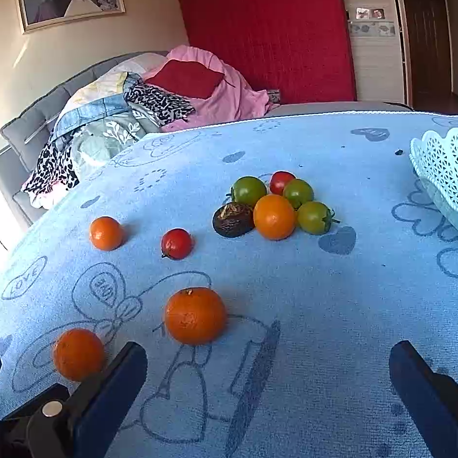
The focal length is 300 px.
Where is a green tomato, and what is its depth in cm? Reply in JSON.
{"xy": [296, 191], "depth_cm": 27.0}
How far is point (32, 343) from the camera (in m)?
0.20
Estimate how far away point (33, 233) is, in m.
0.37
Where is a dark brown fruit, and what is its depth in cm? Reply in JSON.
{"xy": [232, 221], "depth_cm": 25.9}
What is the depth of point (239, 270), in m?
0.23
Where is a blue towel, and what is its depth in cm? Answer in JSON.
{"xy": [261, 446], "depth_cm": 13.0}
